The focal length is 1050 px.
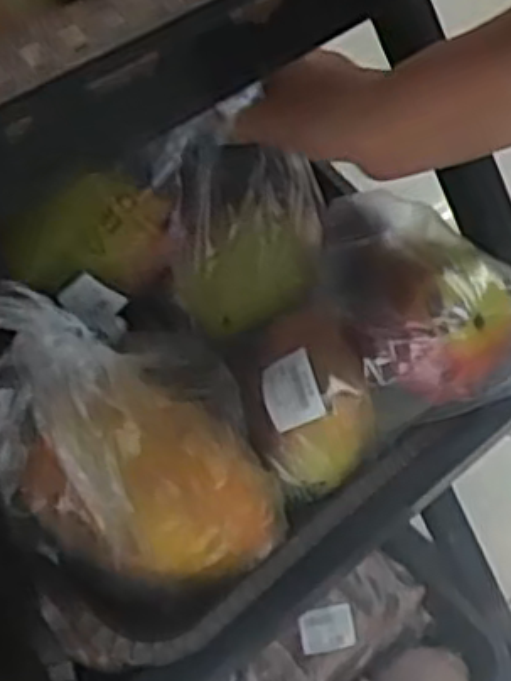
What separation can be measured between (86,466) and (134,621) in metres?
0.107

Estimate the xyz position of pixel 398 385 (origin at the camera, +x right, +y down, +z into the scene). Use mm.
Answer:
(75, 23, 546)

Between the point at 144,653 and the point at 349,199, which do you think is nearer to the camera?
the point at 144,653

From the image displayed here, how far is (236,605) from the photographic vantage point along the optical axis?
0.523 m

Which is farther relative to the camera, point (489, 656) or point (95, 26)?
point (489, 656)

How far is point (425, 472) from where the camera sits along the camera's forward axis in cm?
57.1

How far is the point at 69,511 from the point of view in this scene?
51.2cm

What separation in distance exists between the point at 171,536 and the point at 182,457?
4.0 cm

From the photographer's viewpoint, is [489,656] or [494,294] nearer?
[494,294]

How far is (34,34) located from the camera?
25.9 centimetres

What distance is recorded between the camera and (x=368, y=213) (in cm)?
62.9

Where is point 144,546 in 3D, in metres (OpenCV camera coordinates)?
(-0.053, 0.099, 0.517)

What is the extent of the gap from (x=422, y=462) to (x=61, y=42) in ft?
1.211

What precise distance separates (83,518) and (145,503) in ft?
0.104

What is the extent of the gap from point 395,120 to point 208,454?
18.3 cm

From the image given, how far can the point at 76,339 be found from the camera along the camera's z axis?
0.496 meters

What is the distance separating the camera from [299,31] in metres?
0.289

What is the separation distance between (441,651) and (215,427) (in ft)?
1.290

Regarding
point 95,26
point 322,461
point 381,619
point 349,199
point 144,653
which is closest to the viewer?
point 95,26

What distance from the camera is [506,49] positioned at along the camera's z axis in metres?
0.452

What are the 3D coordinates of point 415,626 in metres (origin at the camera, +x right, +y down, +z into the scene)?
(0.128, 0.228, 0.849)

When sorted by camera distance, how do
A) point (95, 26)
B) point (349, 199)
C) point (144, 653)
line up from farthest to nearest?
point (349, 199) → point (144, 653) → point (95, 26)

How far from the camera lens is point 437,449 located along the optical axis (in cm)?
57.4
